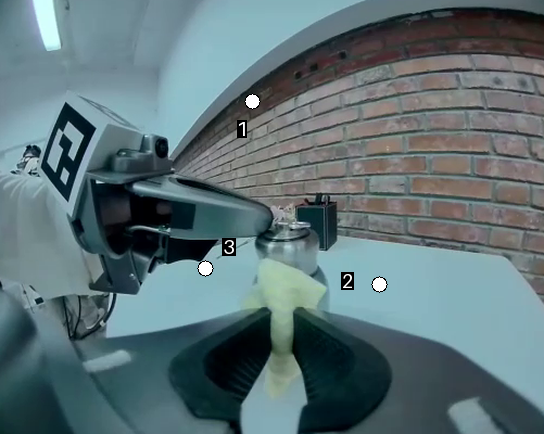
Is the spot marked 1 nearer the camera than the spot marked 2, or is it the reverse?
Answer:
the spot marked 2
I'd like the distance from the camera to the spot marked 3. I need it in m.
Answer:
about 0.379 m
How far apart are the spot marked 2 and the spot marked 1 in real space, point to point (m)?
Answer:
about 0.954 m
